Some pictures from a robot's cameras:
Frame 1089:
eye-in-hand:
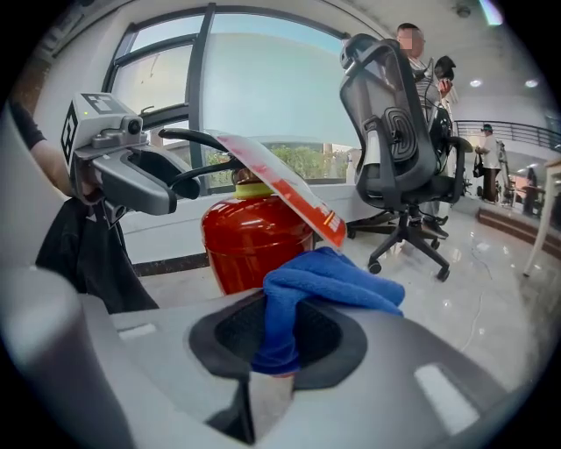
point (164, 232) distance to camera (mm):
583
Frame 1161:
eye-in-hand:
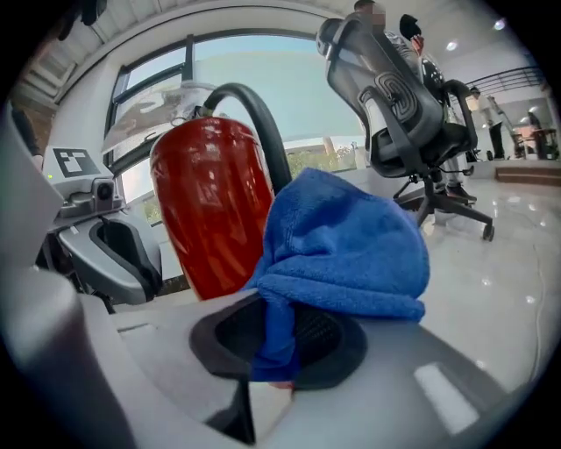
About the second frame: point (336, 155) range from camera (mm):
1138
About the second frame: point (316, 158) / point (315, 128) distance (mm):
291
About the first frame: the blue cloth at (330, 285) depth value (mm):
78
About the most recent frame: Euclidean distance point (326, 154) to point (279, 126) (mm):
494
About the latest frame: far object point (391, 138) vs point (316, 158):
point (316, 158)
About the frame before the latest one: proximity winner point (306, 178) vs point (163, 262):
point (163, 262)
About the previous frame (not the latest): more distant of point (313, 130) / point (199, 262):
point (313, 130)
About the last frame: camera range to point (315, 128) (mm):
1039
